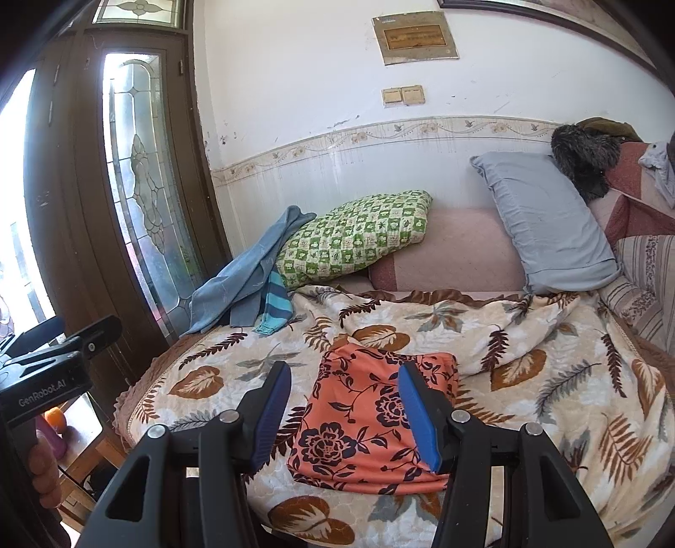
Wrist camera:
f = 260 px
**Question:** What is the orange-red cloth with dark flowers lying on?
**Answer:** The leaf-patterned cover

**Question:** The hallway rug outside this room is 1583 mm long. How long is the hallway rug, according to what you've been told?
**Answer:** 1583 mm

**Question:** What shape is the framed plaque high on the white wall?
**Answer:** Rectangular

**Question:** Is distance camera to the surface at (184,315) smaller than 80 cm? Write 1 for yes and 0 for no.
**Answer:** 0

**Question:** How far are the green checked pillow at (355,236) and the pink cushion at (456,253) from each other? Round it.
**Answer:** 33 cm

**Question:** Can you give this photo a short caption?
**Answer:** Gripper jaws reach towards a folded floral cloth on a sofa draped with a leaf-print cover.

